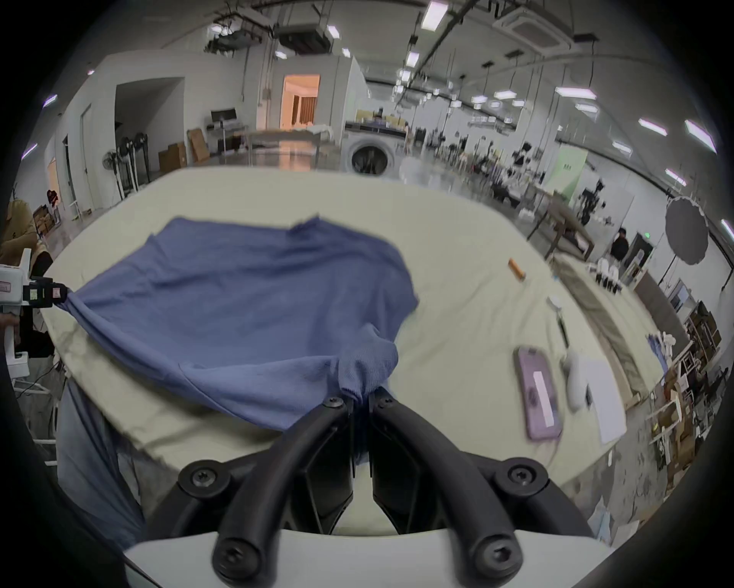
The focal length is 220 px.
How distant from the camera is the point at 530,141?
13.189 ft

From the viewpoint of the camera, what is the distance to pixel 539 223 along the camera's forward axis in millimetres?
1652

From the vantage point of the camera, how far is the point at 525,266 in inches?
22.21

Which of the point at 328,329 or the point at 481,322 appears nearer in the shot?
the point at 328,329

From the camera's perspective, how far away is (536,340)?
0.35 metres

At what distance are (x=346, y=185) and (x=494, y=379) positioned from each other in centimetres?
79.9

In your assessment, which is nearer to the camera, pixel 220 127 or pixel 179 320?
pixel 179 320

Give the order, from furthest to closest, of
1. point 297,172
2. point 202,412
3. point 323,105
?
point 323,105, point 297,172, point 202,412

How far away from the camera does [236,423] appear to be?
194mm

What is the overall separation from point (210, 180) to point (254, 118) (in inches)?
237.52

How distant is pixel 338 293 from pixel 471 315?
239 mm

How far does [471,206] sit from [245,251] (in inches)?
38.17

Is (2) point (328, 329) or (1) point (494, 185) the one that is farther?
(1) point (494, 185)

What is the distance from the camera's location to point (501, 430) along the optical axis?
0.734 feet

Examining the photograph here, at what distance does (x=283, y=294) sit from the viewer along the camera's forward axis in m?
0.33

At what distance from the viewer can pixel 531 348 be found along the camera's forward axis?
0.32 m

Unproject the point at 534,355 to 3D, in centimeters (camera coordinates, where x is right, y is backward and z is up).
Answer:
(30.4, -31.0, -11.0)

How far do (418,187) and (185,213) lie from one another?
3.133ft

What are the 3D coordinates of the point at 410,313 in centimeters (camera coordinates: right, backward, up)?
(7.0, -34.5, -3.0)

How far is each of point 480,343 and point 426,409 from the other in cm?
15.4

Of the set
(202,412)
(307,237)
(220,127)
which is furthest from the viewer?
(220,127)

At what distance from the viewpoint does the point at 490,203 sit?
3.56 m

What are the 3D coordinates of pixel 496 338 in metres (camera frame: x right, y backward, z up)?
(0.226, -0.334, -0.076)
